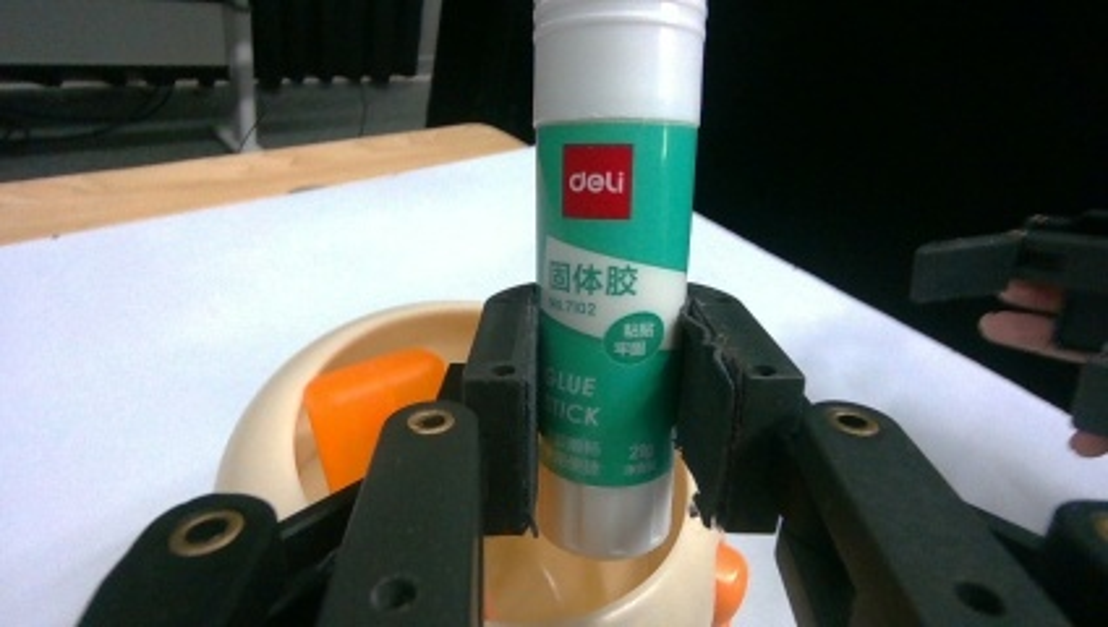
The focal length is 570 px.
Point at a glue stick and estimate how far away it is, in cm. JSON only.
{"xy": [618, 45], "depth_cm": 8.0}
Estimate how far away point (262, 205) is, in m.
0.336
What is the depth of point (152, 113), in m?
1.708
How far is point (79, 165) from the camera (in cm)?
141.4
